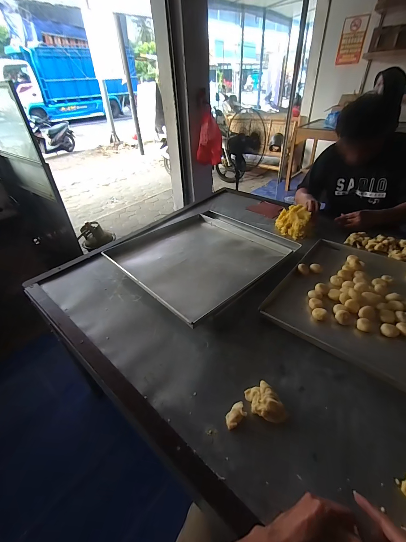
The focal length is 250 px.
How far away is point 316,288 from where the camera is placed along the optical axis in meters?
0.785

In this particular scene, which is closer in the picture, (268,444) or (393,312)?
(268,444)

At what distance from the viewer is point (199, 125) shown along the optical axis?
1926 millimetres

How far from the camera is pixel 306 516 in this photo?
1.115ft

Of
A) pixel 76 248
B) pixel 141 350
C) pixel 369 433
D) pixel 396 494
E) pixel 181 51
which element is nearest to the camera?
pixel 396 494

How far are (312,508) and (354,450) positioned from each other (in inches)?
6.73

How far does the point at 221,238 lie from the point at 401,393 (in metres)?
0.737

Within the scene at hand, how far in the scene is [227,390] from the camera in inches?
21.95

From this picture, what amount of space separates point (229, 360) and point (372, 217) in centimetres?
108.9

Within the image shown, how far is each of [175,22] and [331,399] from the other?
2.147 m

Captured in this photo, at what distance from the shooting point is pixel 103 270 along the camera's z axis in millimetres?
849

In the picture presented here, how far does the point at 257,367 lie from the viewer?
594 millimetres

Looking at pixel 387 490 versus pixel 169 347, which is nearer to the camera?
pixel 387 490

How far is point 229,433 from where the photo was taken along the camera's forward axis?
1.590 feet

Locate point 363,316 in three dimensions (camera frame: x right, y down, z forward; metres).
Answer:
(0.443, 0.126, 0.678)

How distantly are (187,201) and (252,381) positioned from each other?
1884mm

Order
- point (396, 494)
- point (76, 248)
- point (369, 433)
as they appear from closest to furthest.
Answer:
1. point (396, 494)
2. point (369, 433)
3. point (76, 248)

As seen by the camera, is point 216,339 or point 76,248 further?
point 76,248

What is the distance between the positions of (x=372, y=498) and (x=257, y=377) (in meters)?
0.260

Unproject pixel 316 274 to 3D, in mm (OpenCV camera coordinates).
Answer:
(371, 10, 806)

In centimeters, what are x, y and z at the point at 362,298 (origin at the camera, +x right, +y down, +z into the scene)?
(45.5, 7.9, 70.1)

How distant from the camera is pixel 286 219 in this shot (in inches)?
42.16

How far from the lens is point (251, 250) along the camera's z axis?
0.955 metres
